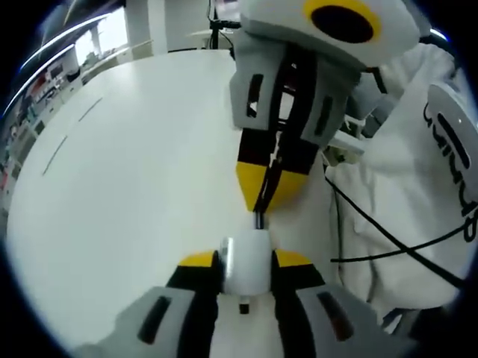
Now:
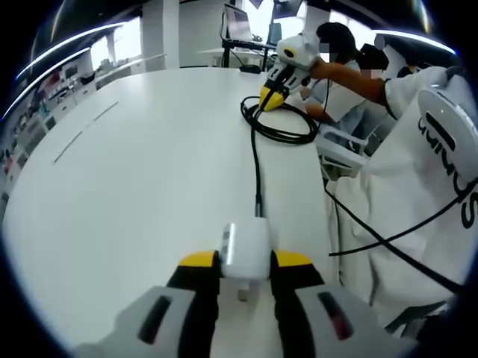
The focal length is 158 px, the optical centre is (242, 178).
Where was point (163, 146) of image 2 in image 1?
[151, 146]
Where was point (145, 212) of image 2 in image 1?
[138, 225]
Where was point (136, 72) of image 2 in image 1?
[123, 62]
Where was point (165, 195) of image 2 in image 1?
[156, 204]
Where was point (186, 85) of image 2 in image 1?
[173, 72]
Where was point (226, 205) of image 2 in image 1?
[222, 213]
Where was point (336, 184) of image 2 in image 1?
[335, 170]
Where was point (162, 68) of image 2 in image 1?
[149, 54]
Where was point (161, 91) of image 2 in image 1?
[147, 81]
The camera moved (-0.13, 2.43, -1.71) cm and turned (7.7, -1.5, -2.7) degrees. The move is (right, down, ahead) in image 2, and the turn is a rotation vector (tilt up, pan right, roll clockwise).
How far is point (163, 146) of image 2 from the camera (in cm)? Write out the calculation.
Same point in image 1: (151, 146)
Lens distortion: too large to triangulate
Depth ≈ 21.3 cm
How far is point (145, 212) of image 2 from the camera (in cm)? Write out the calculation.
Same point in image 1: (138, 225)
Lens distortion: too large to triangulate
Depth ≈ 14.3 cm
